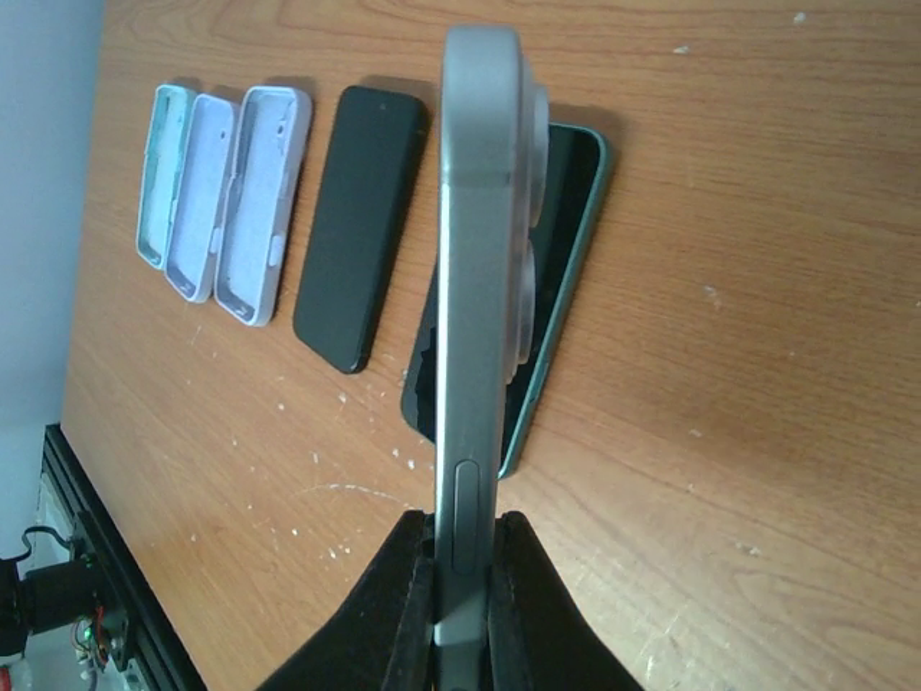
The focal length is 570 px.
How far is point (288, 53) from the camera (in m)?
0.362
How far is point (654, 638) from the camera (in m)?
0.197
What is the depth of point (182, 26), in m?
0.482
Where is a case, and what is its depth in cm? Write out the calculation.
Location: (274, 128)
Edge pixels: (236, 316), (281, 86)
Size in the image = sqrt((281 - 236)^2 + (316 - 86)^2) = 234 px
Real size: about 15.5 cm
Depth = focal length * real size / size in the image = 570 * 15.5 / 234 = 37.8 cm
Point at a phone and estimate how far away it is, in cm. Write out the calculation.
Location: (382, 125)
Edge pixels: (330, 363), (388, 91)
Size in the image = sqrt((388 - 330)^2 + (363 - 91)^2) = 278 px
Real size: about 14.6 cm
Depth = focal length * real size / size in the image = 570 * 14.6 / 278 = 29.9 cm
